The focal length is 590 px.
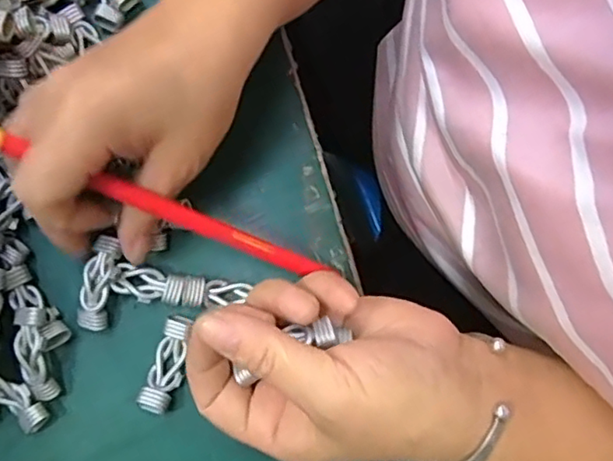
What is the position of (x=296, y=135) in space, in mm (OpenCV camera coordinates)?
(-5, -50, 306)

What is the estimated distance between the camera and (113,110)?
0.227 m

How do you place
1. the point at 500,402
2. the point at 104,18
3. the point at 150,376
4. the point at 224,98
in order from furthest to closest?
the point at 104,18 → the point at 150,376 → the point at 224,98 → the point at 500,402

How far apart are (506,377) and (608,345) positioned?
0.044 meters

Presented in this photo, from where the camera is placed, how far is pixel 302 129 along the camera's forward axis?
30.7 cm

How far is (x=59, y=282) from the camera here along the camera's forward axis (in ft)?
0.971

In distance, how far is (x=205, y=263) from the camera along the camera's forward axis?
0.299m

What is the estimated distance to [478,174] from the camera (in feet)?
0.846

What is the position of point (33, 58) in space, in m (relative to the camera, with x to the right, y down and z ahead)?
(-0.135, -0.085, 0.289)

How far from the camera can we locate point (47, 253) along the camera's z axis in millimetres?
299

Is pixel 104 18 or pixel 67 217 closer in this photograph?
pixel 67 217

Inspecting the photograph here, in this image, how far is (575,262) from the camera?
0.205 meters

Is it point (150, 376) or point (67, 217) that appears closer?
point (67, 217)

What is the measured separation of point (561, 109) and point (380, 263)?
10.48 inches

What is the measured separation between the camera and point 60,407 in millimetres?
286

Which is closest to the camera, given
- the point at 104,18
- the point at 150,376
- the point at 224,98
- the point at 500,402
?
the point at 500,402

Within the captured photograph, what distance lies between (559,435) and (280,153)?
18.2 cm

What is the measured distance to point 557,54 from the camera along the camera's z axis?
21.6 centimetres

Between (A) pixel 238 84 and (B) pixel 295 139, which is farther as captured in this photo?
(B) pixel 295 139

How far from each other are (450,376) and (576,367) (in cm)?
5.4

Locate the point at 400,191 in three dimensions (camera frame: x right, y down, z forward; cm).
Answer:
(6.3, -2.6, 39.3)

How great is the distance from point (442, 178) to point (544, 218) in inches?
3.53
